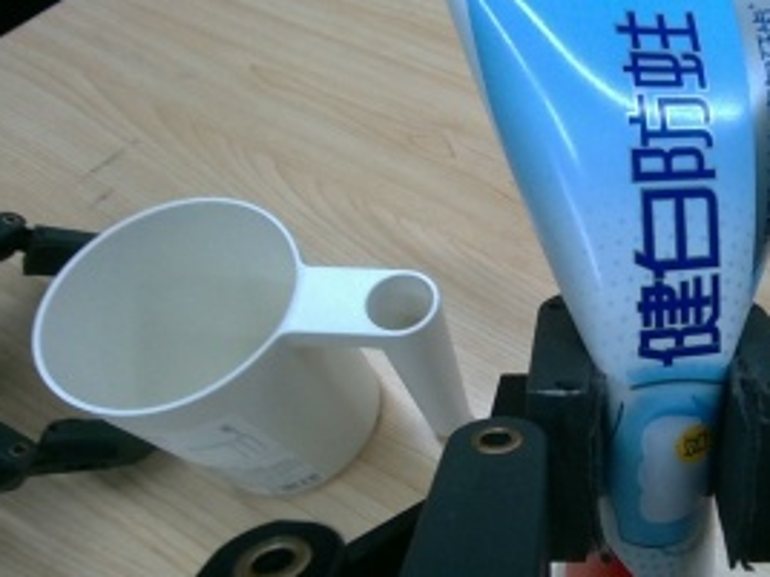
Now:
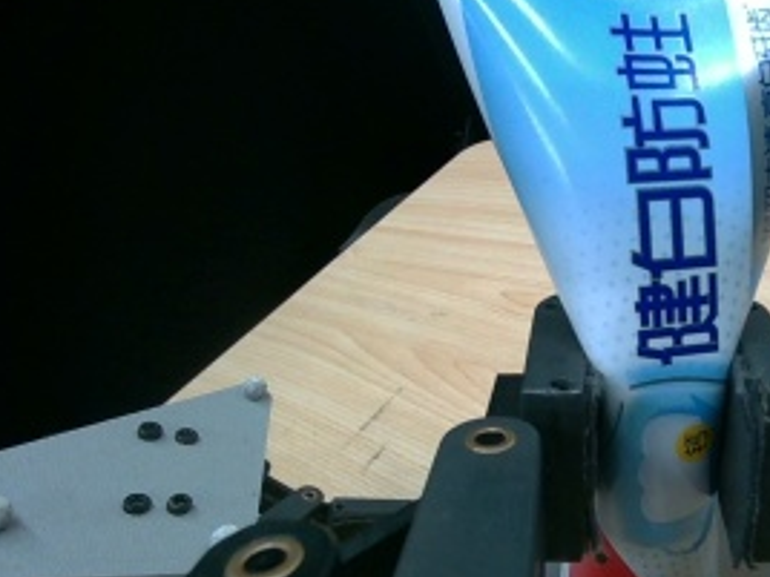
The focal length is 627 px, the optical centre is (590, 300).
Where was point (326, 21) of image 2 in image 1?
out of view
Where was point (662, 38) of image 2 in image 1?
moved
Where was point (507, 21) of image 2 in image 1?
moved
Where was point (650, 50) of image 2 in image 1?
moved
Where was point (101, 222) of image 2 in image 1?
out of view
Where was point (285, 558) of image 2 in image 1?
on the gripper
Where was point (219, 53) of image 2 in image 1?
out of view
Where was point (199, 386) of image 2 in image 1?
out of view
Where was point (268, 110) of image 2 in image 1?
out of view
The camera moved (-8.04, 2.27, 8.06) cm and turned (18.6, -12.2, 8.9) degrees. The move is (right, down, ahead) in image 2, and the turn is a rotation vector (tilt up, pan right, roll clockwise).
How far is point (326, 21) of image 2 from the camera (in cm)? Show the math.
Match in image 1: out of view, so can't triangulate
Estimated depth ~ 135.8 cm
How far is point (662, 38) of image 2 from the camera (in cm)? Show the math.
Match in image 1: it moved, so can't triangulate
Estimated depth ~ 7.2 cm
